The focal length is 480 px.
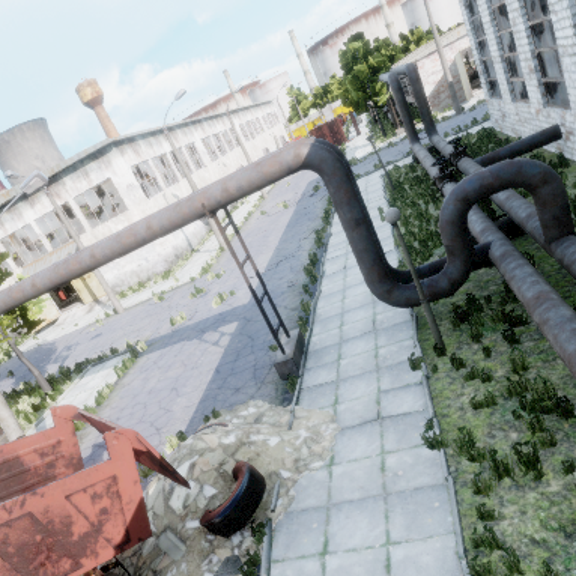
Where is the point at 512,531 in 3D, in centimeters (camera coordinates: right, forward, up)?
(296, 650, -329)

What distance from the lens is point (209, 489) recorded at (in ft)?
28.8

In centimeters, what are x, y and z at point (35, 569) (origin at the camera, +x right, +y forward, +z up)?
(-351, 600, -390)

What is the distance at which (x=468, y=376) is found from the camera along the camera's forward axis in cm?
978

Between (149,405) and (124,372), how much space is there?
15.4ft

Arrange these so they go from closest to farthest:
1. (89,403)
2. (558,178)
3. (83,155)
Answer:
1. (558,178)
2. (89,403)
3. (83,155)

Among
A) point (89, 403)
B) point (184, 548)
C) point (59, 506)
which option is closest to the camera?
point (59, 506)

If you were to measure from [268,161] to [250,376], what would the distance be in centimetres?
627

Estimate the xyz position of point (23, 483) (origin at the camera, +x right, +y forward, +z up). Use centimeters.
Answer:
(-516, 855, -380)

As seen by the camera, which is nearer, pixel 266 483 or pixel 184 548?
pixel 184 548

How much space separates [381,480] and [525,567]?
2627mm

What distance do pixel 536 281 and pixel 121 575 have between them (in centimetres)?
963

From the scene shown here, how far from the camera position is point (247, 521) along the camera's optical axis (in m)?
8.06

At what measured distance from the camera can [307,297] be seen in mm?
18218

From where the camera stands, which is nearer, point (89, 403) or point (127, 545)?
point (127, 545)

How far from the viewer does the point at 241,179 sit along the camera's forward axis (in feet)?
36.8

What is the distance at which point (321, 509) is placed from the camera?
26.8 ft

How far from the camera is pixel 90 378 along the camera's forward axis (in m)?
20.9

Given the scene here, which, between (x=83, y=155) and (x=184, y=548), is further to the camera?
(x=83, y=155)

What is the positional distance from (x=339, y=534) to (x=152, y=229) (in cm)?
813

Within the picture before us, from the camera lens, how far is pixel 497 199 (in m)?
15.3

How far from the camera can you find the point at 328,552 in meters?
7.26

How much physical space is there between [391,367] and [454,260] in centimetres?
278
